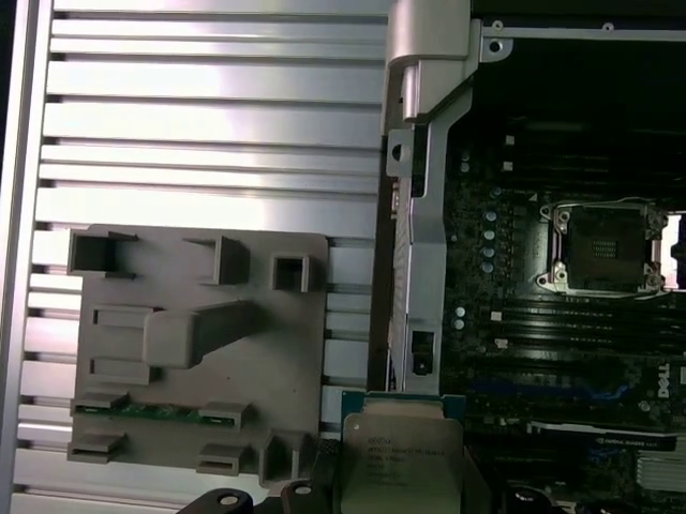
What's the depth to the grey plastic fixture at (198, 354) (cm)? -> 23.2 cm
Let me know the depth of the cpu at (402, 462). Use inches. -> 5.4 in
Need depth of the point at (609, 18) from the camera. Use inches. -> 7.6 in
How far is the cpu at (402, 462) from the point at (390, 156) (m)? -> 0.138 m
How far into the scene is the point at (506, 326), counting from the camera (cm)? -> 33.1 cm
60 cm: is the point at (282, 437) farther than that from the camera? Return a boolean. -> False
